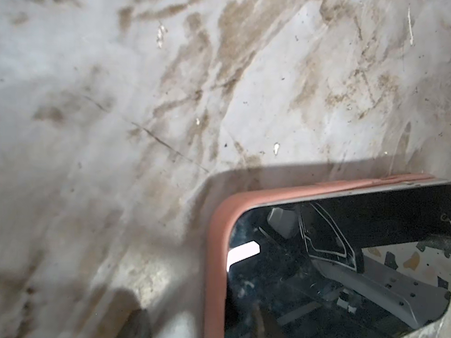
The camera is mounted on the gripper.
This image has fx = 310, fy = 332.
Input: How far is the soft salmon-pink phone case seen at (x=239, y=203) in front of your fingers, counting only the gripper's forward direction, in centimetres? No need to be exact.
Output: 2
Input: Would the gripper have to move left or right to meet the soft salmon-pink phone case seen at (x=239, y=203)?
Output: right
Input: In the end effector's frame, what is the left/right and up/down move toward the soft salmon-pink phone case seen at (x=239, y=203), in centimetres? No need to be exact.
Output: 1 to the right, 3 up
